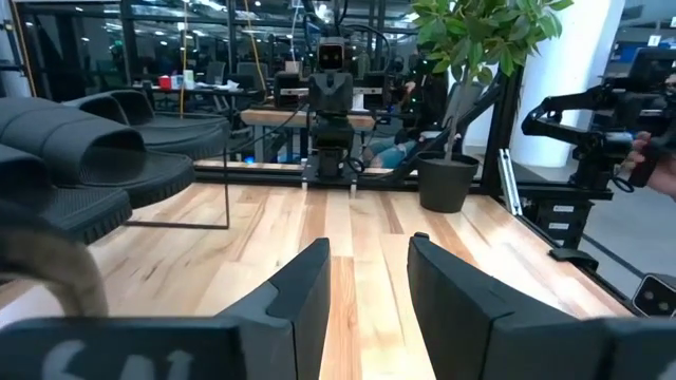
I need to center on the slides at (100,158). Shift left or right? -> left
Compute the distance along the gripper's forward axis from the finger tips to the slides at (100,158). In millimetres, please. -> about 145 millimetres
